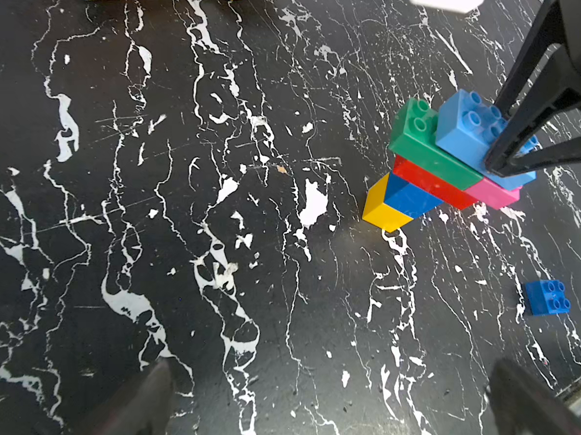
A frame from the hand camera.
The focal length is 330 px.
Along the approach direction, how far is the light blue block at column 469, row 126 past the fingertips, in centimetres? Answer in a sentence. The along-axis distance from the fingertips to the light blue block at column 469, row 126 works out to 12.6 cm.
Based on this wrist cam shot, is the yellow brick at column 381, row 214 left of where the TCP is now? no
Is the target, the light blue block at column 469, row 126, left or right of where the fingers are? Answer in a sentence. To grasp the light blue block at column 469, row 126, the jaws have to slide right.
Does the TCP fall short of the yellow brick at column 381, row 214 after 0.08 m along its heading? yes
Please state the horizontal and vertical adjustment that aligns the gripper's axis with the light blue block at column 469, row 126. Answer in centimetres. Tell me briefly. Move the gripper 8.0 cm right and 3.3 cm up.
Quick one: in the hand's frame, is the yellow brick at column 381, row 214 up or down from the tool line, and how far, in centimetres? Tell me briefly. It's 6.1 cm down in the gripper's frame.
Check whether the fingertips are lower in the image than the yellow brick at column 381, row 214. Yes.
